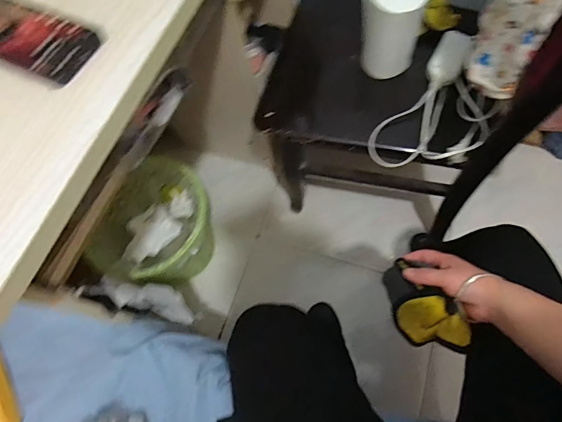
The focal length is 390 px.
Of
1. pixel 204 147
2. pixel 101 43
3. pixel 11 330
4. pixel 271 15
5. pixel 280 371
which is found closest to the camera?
pixel 101 43

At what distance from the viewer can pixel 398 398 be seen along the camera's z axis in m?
0.949

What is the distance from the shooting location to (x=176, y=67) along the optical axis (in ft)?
1.604

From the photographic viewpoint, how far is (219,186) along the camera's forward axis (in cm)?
112.8

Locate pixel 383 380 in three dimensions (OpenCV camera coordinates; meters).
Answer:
(0.254, 0.416, 0.976)

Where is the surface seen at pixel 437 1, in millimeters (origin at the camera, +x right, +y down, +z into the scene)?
(314, -420, 750)

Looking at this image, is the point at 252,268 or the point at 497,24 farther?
the point at 252,268

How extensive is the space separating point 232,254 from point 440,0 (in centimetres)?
78.1

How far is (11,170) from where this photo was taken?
0.362m

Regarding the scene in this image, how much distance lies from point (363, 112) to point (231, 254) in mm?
513

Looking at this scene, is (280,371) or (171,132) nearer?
(280,371)

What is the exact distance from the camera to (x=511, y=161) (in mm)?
1032

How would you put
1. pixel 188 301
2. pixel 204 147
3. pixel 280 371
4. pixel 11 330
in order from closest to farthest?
pixel 280 371 < pixel 11 330 < pixel 188 301 < pixel 204 147

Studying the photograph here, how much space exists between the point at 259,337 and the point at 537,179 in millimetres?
929

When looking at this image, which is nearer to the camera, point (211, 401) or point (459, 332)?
point (459, 332)

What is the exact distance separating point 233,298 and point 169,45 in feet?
2.386

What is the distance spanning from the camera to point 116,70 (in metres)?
0.398

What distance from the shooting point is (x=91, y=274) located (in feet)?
2.680

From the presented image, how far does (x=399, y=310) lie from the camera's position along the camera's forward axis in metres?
0.533

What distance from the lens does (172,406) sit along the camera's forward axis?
534 mm

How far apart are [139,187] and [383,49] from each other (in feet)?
2.108

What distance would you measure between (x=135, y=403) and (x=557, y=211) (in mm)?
1138

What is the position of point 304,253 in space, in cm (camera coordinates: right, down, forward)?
(6.7, 11.5, 108.0)
